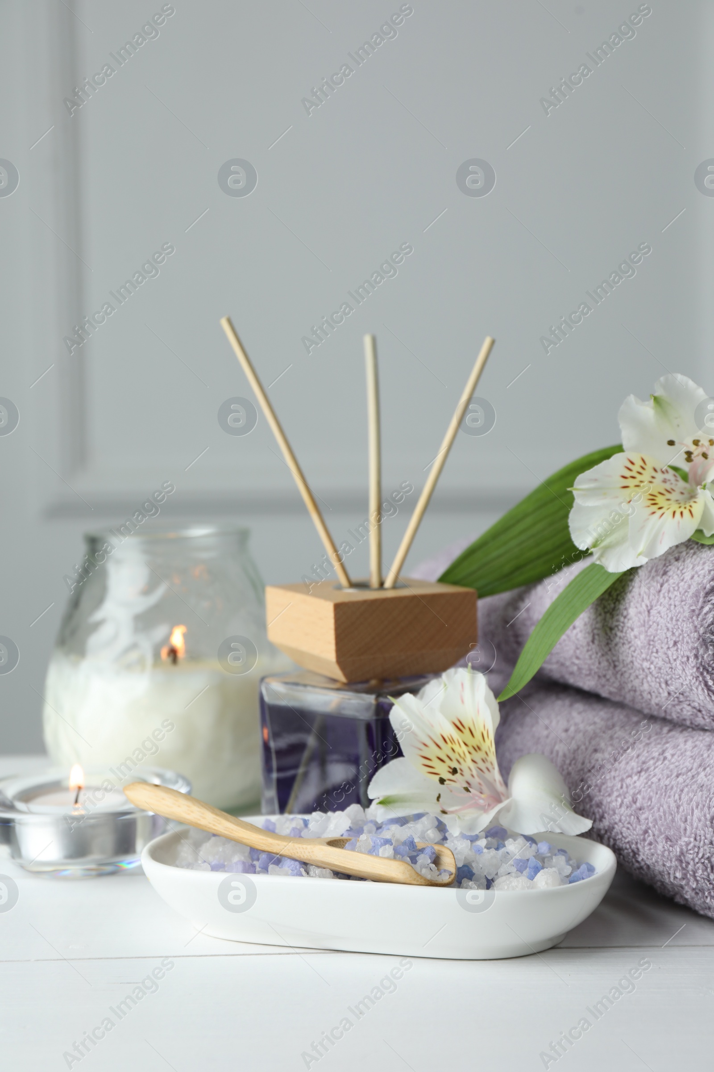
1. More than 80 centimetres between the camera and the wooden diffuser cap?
nope
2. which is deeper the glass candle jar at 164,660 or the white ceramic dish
The more distant is the glass candle jar.
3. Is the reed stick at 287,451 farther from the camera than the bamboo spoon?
yep
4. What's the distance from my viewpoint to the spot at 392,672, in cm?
About 55.7 centimetres from the camera.
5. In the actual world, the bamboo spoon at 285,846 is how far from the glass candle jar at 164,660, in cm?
14.2 centimetres or so.
